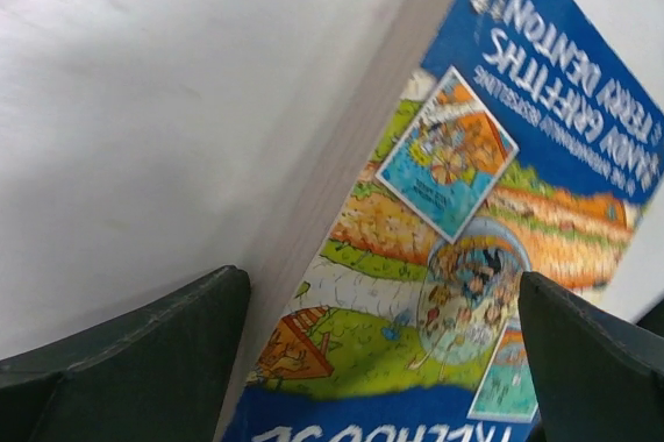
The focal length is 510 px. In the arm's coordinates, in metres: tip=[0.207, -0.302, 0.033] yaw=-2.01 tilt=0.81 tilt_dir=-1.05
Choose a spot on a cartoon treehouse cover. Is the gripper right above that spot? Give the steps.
Cartoon treehouse cover: at (504, 187)
Spot straight below the gripper: (379, 279)
Offset right in the image ≈ 0.044 m
Offset up in the image ≈ 0.024 m
Image right, in the arm's axes = (cos(yaw), sin(yaw)) = (cos(-2.01), sin(-2.01)) = (-0.425, -0.905)
Image up, in the arm's axes = (-sin(yaw), cos(yaw)) = (0.905, -0.425)
Move = offset right * image right + offset up * image up = 0.044 * (-0.425, -0.905) + 0.024 * (0.905, -0.425) = (0.003, -0.050) m
New position = tip + move = (0.207, -0.302) + (0.003, -0.050) = (0.210, -0.352) m
Distance to move = sqrt(0.003^2 + (-0.050)^2) = 0.050 m
Lined up (within 0.02 m)? 0.050 >= 0.02, so no
